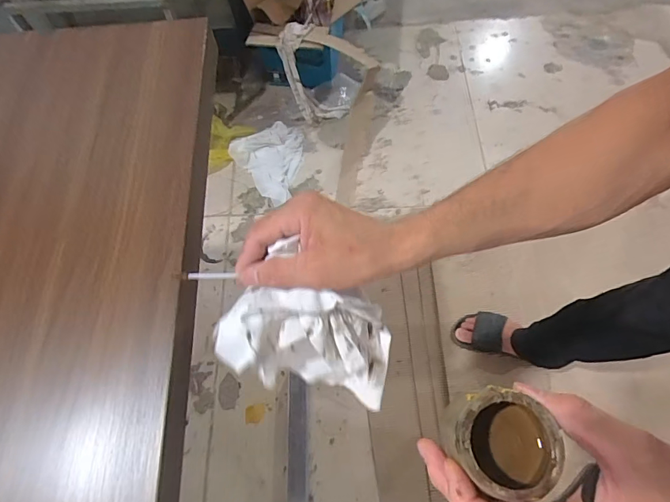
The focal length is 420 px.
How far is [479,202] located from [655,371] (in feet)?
3.197

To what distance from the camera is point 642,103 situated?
0.311 meters

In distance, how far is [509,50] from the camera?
1.637 metres

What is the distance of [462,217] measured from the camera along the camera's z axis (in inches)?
12.73

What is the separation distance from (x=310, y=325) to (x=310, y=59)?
1.246m

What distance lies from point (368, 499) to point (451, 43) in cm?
158.9

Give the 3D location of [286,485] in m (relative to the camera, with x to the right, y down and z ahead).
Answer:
(-0.117, 0.569, 1.022)

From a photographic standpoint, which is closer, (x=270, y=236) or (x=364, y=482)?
(x=270, y=236)

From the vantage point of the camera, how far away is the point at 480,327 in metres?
1.102

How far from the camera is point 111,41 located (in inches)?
18.61

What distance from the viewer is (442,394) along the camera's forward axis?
1.064 metres

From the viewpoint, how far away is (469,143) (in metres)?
1.439

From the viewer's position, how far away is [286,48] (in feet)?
3.981

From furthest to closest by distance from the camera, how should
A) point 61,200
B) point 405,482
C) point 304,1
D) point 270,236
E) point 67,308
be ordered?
point 304,1 → point 405,482 → point 67,308 → point 61,200 → point 270,236

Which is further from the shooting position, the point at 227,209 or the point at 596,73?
the point at 596,73

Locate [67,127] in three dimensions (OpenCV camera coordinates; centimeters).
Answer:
(-35.5, -16.4, 55.9)

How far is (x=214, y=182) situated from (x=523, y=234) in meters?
1.173

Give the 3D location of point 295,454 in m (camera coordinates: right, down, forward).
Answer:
(-0.098, 0.508, 1.049)

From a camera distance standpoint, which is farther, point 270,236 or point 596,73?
point 596,73

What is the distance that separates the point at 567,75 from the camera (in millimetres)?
1541

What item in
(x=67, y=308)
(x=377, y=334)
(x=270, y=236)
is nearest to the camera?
(x=270, y=236)

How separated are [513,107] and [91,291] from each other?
1.428 meters

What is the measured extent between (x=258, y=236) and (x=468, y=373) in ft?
3.021
